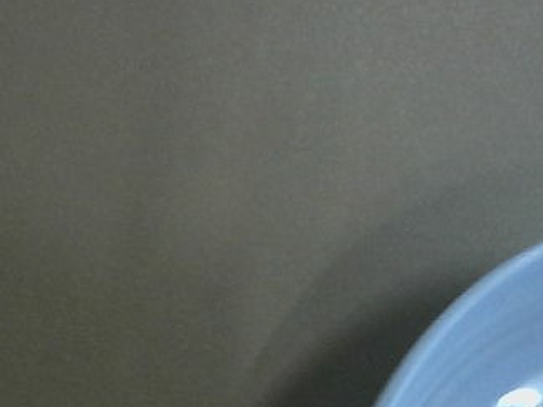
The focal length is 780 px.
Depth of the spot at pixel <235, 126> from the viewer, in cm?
17.6

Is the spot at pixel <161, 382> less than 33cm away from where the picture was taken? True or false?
True.

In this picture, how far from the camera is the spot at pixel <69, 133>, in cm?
16.2

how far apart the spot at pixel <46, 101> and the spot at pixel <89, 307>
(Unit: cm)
4.3

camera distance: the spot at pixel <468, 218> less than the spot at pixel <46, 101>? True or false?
False.

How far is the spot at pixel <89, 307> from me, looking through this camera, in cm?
16.0

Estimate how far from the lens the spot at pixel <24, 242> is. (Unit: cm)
15.6

